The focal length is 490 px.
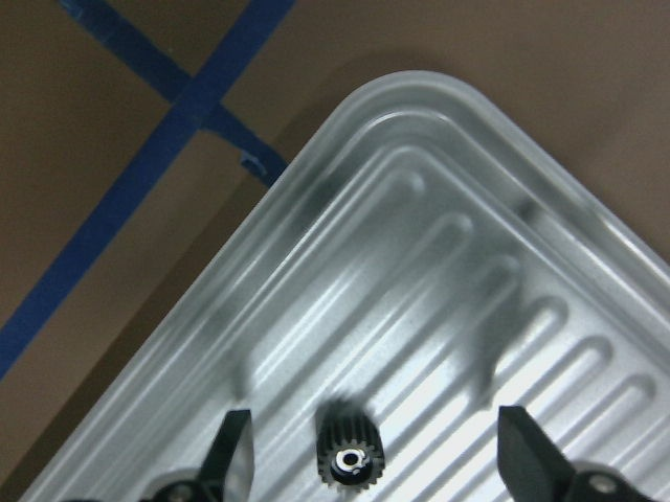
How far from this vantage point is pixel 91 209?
150 millimetres

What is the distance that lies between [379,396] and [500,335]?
4.4 cm

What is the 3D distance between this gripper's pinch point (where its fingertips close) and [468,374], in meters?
0.035

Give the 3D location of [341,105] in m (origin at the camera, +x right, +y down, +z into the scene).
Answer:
(0.001, -0.041, 0.137)

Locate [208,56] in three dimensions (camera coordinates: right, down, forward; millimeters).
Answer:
(-37, -56, 140)

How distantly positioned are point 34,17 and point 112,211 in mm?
59

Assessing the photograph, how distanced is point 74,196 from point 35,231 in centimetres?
1.8

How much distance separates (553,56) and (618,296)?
0.075m

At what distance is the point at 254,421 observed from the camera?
163mm

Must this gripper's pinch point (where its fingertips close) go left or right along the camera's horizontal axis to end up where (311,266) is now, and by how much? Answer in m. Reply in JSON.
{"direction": "left", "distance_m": 0.020}

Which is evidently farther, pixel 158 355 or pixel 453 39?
pixel 158 355

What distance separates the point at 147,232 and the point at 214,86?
49mm

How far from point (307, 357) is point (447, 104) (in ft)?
0.291

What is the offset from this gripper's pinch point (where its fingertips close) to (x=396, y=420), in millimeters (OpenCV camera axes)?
(8, -1, 2)

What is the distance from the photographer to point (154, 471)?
0.552ft

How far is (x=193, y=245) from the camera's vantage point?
0.152 metres

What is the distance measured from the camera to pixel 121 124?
0.145m

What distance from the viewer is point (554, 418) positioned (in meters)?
0.160

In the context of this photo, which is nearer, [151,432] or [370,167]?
[370,167]

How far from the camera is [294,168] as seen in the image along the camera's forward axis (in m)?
0.142

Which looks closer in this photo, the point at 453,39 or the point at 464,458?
the point at 453,39

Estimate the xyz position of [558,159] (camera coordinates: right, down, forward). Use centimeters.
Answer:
(6.5, -2.7, 14.4)

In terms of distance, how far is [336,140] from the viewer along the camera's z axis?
0.462ft

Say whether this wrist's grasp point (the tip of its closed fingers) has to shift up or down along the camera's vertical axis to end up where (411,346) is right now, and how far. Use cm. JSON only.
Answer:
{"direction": "up", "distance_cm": 2.7}

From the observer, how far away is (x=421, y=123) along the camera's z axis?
0.460 ft
